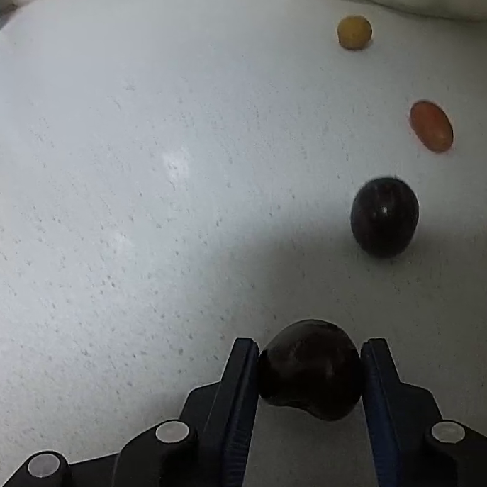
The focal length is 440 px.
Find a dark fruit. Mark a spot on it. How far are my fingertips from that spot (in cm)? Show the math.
Where the fingertips would meet: at (308, 351), depth ≈ 13.1 cm
Dark fruit: at (312, 364), depth ≈ 10.7 cm
Ahead = object depth - fingertip depth = 10.7 - 13.1 = -2.4 cm
Right of the fingertips ≈ 0.1 cm
Down from the fingertips ≈ -0.3 cm
Straight-line distance = √(ahead² + right² + down²) = √((-2.4)² + 0.1² + (-0.3)²) = 2.4 cm
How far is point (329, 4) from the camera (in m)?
0.298
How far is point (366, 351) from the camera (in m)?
0.113
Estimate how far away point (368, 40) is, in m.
0.252
